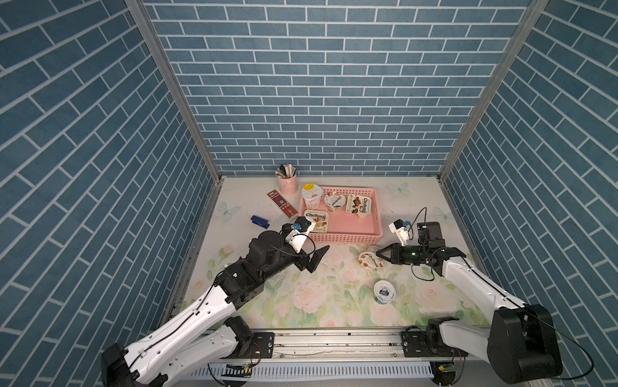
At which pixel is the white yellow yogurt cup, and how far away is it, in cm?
(312, 193), 102.6 cm
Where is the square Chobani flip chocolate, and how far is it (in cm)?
(355, 203), 106.6 cm
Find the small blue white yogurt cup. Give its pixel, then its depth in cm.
(384, 291), 80.8 cm
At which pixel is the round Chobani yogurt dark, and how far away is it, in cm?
(334, 201), 105.9 cm
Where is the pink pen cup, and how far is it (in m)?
(290, 186), 1.096 m
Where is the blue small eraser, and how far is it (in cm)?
(261, 222), 103.3 cm
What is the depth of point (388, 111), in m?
0.990
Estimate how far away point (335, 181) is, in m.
1.224
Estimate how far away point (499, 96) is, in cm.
88.5
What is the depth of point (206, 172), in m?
1.182
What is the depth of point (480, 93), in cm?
93.7
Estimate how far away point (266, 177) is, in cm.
124.6
